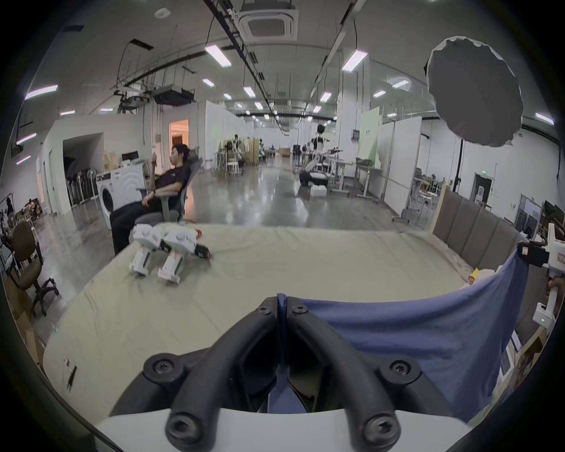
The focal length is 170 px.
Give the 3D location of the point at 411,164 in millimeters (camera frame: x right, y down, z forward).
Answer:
(2084, -1002, 2053)

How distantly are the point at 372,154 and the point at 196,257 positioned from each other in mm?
3874

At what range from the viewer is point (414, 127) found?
179.5cm

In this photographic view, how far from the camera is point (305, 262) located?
67.4cm

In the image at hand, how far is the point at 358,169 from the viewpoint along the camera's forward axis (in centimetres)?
460.5

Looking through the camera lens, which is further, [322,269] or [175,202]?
[175,202]

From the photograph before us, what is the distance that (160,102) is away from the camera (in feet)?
12.858

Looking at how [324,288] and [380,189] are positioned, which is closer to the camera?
[324,288]

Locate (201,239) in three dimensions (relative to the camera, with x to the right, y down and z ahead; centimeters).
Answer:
(-41.4, 6.6, 78.5)

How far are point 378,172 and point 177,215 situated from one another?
3966 mm

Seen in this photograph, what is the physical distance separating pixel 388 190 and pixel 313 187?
1.586 m

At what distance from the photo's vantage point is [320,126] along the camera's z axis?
3466 millimetres

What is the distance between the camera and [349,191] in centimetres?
370.4

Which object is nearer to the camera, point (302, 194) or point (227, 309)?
point (227, 309)

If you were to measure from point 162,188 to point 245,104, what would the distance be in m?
6.646

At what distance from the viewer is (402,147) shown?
7.503 ft

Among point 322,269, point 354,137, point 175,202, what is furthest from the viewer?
point 354,137

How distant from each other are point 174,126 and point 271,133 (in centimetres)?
408.0

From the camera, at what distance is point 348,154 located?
16.469ft

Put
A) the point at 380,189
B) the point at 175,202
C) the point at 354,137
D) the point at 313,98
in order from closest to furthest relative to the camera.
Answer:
the point at 175,202 < the point at 380,189 < the point at 354,137 < the point at 313,98

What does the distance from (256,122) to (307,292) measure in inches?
289.51

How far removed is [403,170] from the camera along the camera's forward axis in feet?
7.604

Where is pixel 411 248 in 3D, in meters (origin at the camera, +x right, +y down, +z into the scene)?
(0.739, 0.127, 0.768)
